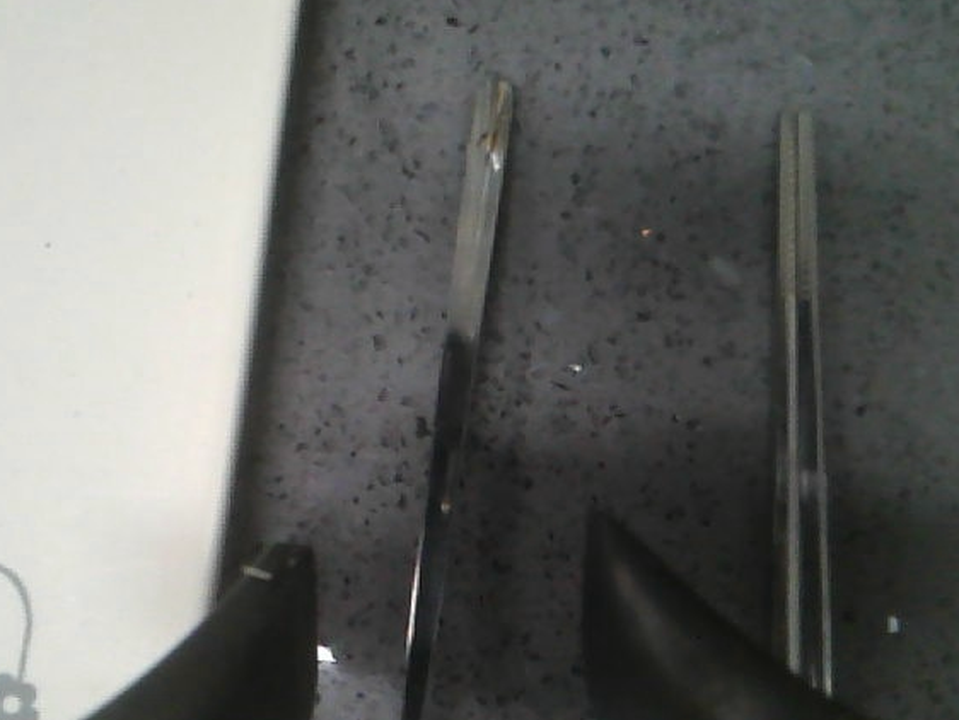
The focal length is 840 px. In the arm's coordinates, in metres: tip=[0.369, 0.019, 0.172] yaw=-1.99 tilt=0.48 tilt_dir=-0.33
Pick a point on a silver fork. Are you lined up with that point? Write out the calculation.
Silver fork: at (487, 147)
Where the gripper would land: (470, 557)
Offset right in the picture ≈ 0.006 m
Offset up in the picture ≈ 0.087 m
Picture right, in the arm's axes = (cos(yaw), sin(yaw)) = (cos(-1.99), sin(-1.99)) = (-0.407, -0.913)
Picture up, in the arm's axes = (-sin(yaw), cos(yaw)) = (0.913, -0.407)
Move = offset right * picture right + offset up * picture up = 0.006 * (-0.407, -0.913) + 0.087 * (0.913, -0.407) = (0.077, -0.041) m
New position = tip + move = (0.369, 0.019) + (0.077, -0.041) = (0.446, -0.022) m
Distance to move = sqrt(0.077^2 + (-0.041)^2) = 0.087 m
Lined up (within 0.02 m)? 0.087 >= 0.02, so no
